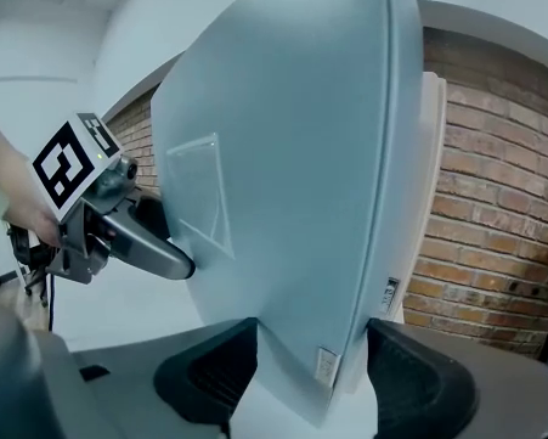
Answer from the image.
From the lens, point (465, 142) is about 0.281 metres away.
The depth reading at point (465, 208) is 0.305 metres.
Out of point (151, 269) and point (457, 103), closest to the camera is point (151, 269).
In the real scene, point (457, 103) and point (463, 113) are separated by 0.029 metres, point to point.
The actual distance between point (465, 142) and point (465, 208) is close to 0.167 metres.
